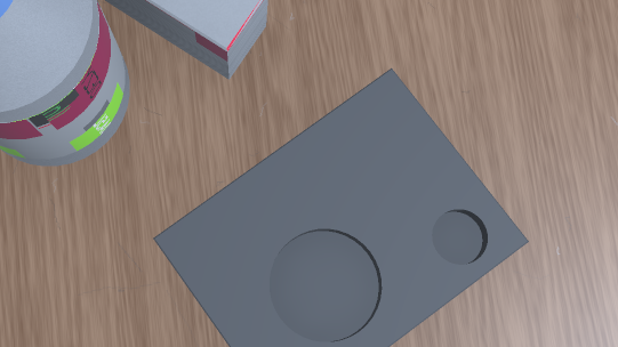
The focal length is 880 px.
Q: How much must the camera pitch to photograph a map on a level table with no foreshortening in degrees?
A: 11
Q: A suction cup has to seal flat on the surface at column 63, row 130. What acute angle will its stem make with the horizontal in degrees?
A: 0
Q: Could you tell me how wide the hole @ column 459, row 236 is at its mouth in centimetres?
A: 2.0
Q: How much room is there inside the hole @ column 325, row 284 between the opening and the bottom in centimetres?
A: 0.8
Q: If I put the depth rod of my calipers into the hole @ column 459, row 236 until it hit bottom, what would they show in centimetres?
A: 0.7
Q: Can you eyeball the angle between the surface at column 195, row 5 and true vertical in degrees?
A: 90
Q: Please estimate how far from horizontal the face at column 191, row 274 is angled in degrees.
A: 0
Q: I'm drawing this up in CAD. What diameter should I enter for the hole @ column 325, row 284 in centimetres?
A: 3.9
